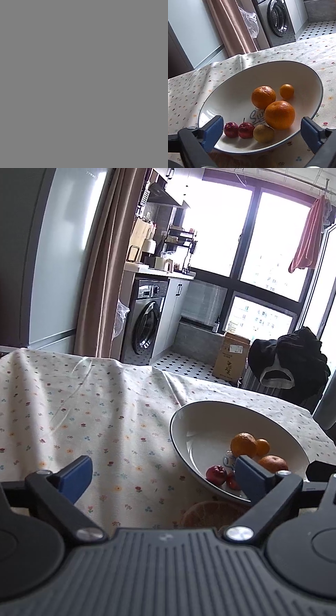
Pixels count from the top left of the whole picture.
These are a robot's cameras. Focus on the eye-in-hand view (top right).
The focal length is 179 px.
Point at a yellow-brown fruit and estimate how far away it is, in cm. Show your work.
Position in the image: (263, 133)
Edges: (253, 130), (273, 138)
Size in the image = sqrt((273 - 253)^2 + (138 - 130)^2) = 22 px
Real size ≈ 2.9 cm
Distance = focal length * real size / size in the image = 179 * 2.9 / 22 = 23.6 cm
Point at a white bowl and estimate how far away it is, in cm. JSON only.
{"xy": [232, 95], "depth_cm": 33.8}
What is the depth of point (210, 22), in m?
1.18
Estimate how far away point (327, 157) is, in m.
0.06
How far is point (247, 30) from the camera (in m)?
1.35
